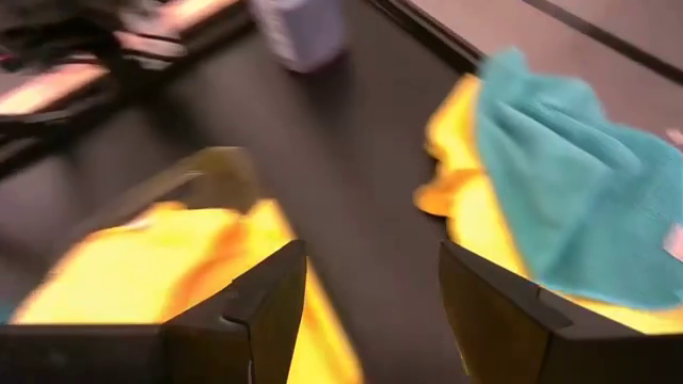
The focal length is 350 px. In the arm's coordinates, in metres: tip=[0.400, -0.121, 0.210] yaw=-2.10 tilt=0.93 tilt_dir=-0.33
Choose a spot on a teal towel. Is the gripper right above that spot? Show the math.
Teal towel: pixel (587, 174)
Where the gripper would land: (416, 344)
Offset right in the picture ≈ 0.136 m
Offset up in the picture ≈ 0.099 m
Picture right, in the arm's axes = (cos(yaw), sin(yaw)) = (cos(-2.10), sin(-2.10)) = (-0.505, -0.863)
Picture up, in the arm's axes = (-sin(yaw), cos(yaw)) = (0.863, -0.505)
Move = offset right · picture right + offset up · picture up = 0.136 · (-0.505, -0.863) + 0.099 · (0.863, -0.505) = (0.017, -0.167) m
New position = tip + move = (0.400, -0.121) + (0.017, -0.167) = (0.417, -0.288) m
Distance to move = √(0.017² + (-0.167)²) = 0.168 m
Lined up (within 0.02 m)? 0.168 ≥ 0.02, so no
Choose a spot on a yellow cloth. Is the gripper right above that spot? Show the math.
Yellow cloth: pixel (456, 197)
Where the gripper would land: (416, 344)
Offset right in the picture ≈ 0.048 m
Offset up in the picture ≈ 0.112 m
Picture right, in the arm's axes = (cos(yaw), sin(yaw)) = (cos(-2.10), sin(-2.10)) = (-0.505, -0.863)
Picture up, in the arm's axes = (-sin(yaw), cos(yaw)) = (0.863, -0.505)
Move = offset right · picture right + offset up · picture up = 0.048 · (-0.505, -0.863) + 0.112 · (0.863, -0.505) = (0.072, -0.098) m
New position = tip + move = (0.400, -0.121) + (0.072, -0.098) = (0.472, -0.219) m
Distance to move = √(0.072² + (-0.098)²) = 0.122 m
Lined up (within 0.02 m)? 0.122 ≥ 0.02, so no
